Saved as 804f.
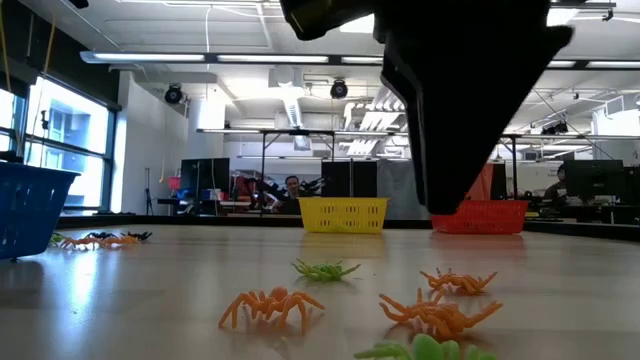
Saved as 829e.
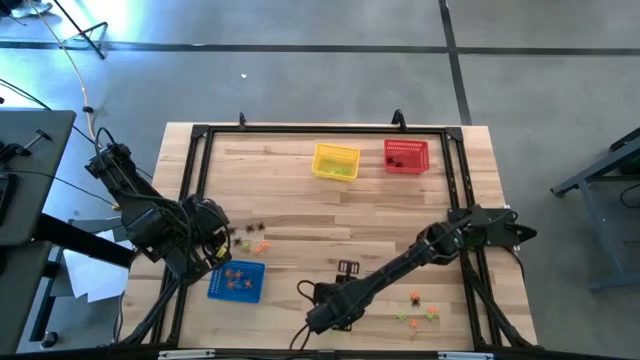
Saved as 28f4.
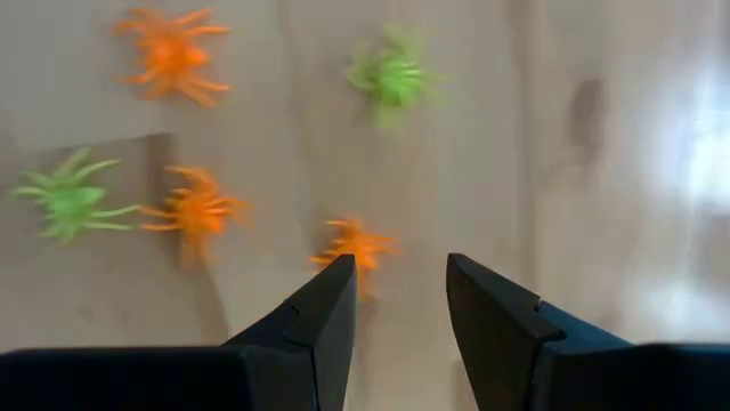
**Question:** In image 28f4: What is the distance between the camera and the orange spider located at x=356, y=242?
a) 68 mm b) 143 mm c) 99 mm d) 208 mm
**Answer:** b

